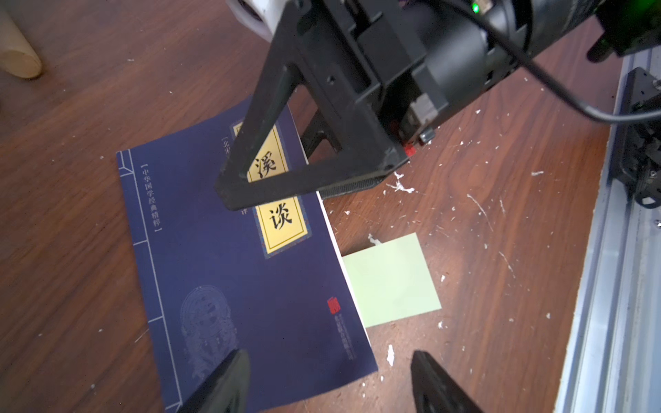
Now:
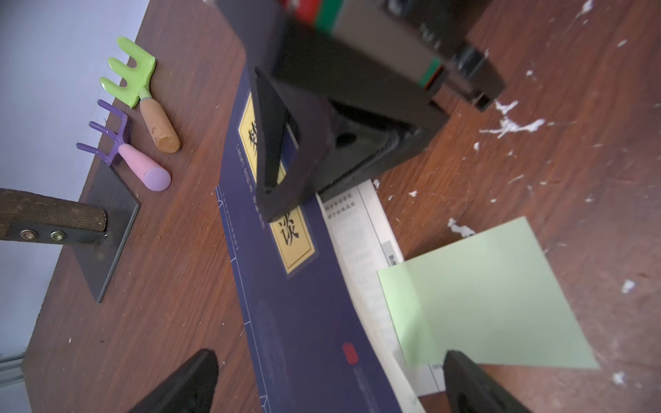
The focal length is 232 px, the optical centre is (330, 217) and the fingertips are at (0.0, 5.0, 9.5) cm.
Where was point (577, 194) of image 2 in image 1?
[426, 230]
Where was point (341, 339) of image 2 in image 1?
[326, 297]
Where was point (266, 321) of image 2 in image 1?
[206, 308]
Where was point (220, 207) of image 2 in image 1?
[123, 177]
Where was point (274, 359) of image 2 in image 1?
[211, 348]
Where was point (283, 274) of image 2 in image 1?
[261, 254]
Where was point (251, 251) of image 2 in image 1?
[192, 234]
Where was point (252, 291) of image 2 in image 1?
[177, 278]
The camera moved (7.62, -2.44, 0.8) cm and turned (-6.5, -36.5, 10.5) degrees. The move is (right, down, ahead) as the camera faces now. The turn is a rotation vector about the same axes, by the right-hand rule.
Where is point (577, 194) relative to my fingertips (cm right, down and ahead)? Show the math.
In image 1: (426, 230)
Lens distortion: small
Corrected for the turn = (426, 230) rotated by (6.5, 36.5, -10.5) degrees = (715, 149)
Disparity in x = 715 − 577 = 138 px
Pixels from centre = 715 − 330 = 385 px
Depth = (focal length × move right − pixels from centre × move ahead) / disparity = (232 × 7.62 − 385 × 0.8) / 138 = (1767.84 − 308) / 138 = 1459.84 / 138 = 10.6 cm
Right of the camera = (x − centre x) × depth / focal length = (577 − 330) × 10.6 / 232 = 11.3 cm
Down from the camera = (y − centre y) × depth / focal length = (194 − 217) × 10.6 / 232 = -1.1 cm
From the fingertips = (right, down, depth) − fingertips = (11.3, -1.1, 10.6) − (0.0, 5.0, 9.5) = (11.3, -6.1, 1.1) cm
Between the fingers? no
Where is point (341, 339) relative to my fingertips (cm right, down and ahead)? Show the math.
In image 1: (326, 297)
Lens distortion: small
Corrected for the turn = (326, 297) rotated by (6.5, 36.5, -10.5) degrees = (509, 267)
Disparity in x = 509 − 341 = 168 px
Pixels from centre = 509 − 330 = 179 px
Depth = (focal length × move right − pixels from centre × move ahead) / disparity = (232 × 7.62 − 179 × 0.8) / 168 = (1767.84 − 143.2) / 168 = 1624.64 / 168 = 9.7 cm
Right of the camera ≈ 0.5 cm
Down from the camera ≈ 4.8 cm
From the fingertips = (right, down, depth) − fingertips = (0.5, 4.8, 9.7) − (0.0, 5.0, 9.5) = (0.5, -0.2, 0.2) cm
Between the fingers? yes
